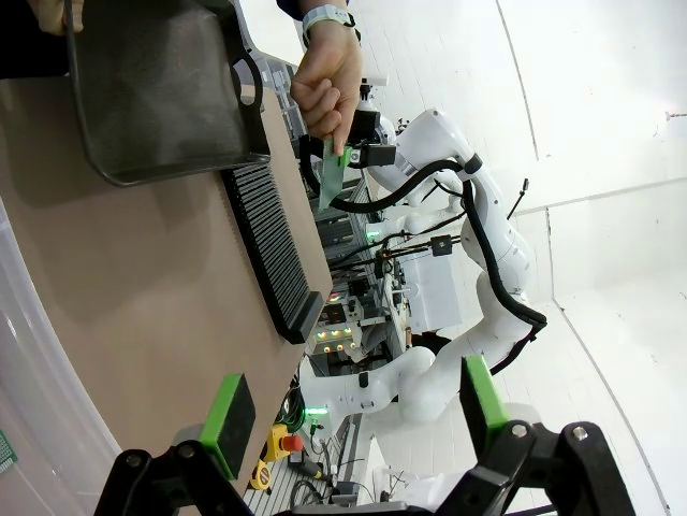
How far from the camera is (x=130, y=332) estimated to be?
0.377 metres

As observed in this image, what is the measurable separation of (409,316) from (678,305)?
3570 mm

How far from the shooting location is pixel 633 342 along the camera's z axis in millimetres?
3292

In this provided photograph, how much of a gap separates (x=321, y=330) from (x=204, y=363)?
2.484m

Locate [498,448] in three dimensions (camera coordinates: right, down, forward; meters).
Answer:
(0.044, 0.053, 0.096)

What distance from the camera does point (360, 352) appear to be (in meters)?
3.325

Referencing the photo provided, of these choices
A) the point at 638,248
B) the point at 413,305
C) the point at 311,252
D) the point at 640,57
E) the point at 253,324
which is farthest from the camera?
the point at 638,248

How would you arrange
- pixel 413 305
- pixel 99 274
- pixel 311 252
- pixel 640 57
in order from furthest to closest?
pixel 640 57
pixel 413 305
pixel 311 252
pixel 99 274

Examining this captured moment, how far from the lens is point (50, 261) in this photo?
288 millimetres

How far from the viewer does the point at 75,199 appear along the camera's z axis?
32.9 cm

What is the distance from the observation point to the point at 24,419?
220 millimetres

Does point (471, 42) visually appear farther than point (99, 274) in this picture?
Yes

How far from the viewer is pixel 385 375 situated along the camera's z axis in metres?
1.016

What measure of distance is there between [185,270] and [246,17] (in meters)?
0.761

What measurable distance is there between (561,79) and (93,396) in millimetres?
4742

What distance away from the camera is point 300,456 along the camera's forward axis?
3.019 feet

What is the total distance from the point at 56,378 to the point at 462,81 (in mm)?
4384

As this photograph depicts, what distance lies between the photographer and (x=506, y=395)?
11.458 feet

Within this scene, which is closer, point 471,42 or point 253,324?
point 253,324

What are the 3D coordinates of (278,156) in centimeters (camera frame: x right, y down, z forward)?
(-15.8, -26.1, 91.7)

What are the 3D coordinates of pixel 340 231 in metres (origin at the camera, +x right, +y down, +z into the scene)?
(-0.017, -0.224, 2.724)

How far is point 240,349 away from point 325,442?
64.2 centimetres

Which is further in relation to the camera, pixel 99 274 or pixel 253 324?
pixel 253 324
